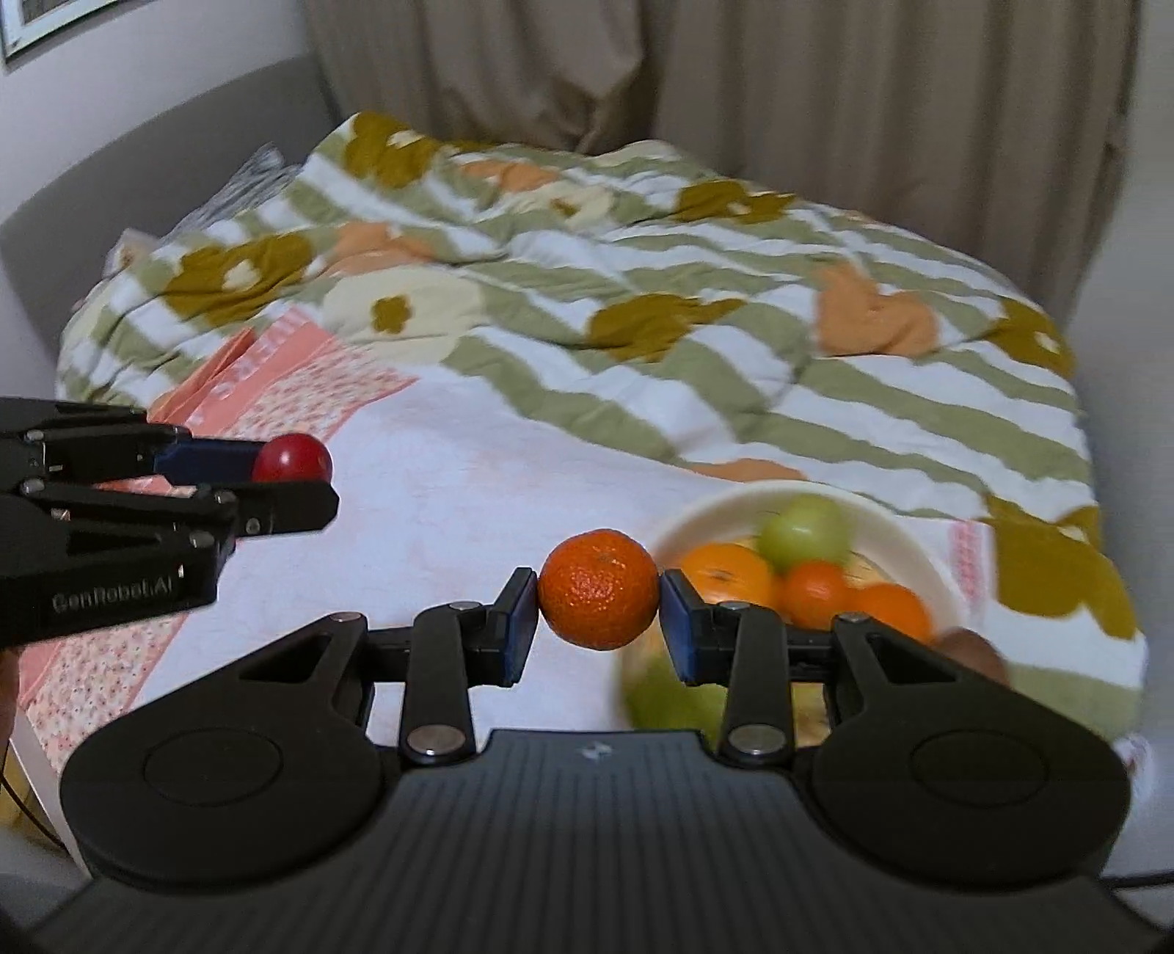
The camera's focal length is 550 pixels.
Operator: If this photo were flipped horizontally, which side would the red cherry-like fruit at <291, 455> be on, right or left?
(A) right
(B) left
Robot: (A) right
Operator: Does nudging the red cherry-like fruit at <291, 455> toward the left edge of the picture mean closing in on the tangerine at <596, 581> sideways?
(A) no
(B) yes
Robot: (A) no
